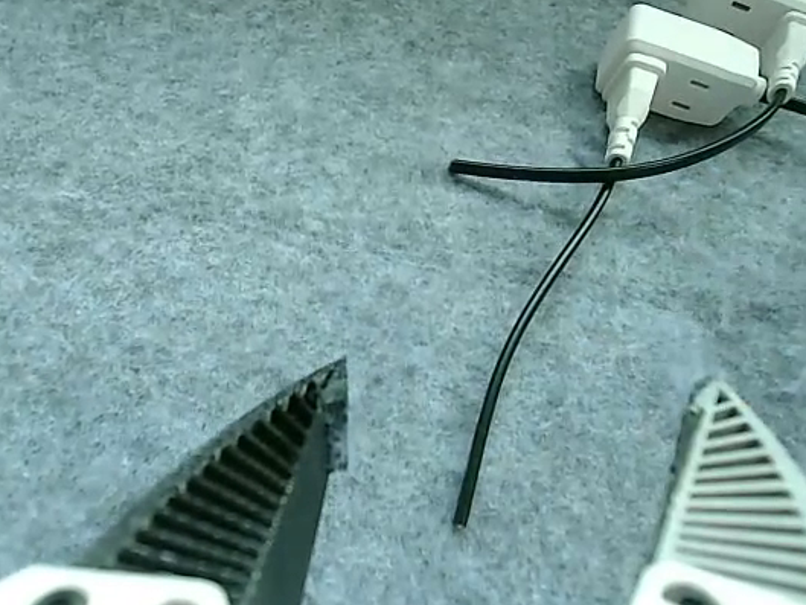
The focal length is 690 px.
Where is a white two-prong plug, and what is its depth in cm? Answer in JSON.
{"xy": [668, 64], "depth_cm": 23.3}
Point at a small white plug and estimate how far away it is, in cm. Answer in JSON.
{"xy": [770, 9], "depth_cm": 25.6}
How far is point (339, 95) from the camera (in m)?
0.239
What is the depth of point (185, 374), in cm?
18.3
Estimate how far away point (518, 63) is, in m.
0.260
